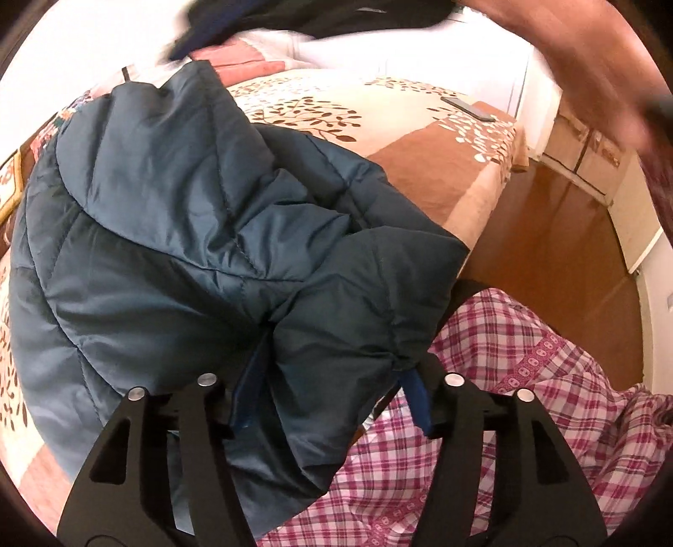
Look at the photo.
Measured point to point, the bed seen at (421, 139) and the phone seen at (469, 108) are 12.5 in apart.
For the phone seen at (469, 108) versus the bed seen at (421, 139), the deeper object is the phone.
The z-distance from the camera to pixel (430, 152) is 13.8 in.
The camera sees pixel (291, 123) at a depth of 16.8 in.
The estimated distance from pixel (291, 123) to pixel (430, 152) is 10.3 in.
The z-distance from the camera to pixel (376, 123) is 16.4 in.
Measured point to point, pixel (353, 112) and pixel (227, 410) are 21.5 in apart.
